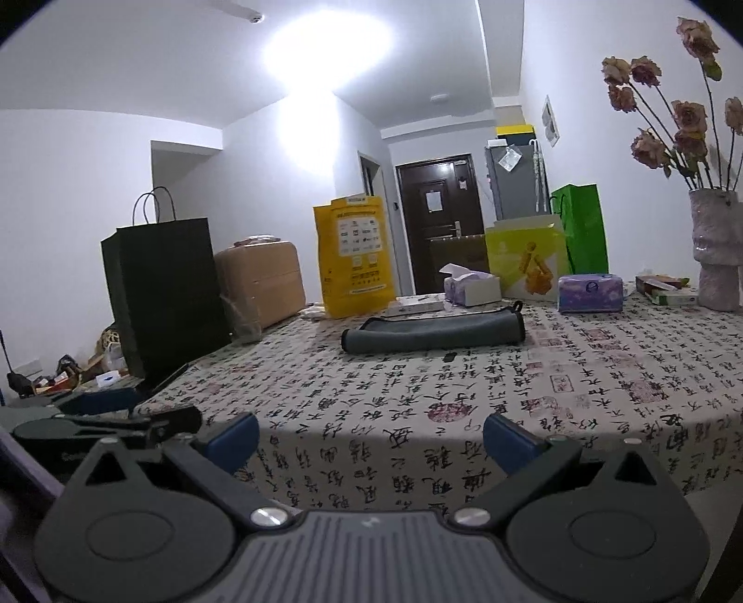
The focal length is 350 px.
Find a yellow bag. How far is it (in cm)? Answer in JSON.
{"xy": [357, 281], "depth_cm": 88.1}
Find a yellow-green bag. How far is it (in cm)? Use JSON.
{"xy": [527, 254], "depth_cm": 73.6}
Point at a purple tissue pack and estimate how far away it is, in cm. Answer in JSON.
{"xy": [579, 291], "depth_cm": 57.0}
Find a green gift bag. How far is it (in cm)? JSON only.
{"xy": [576, 206], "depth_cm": 66.7}
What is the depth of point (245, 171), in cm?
332.1
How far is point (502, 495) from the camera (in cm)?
6.2
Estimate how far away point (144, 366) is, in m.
0.603
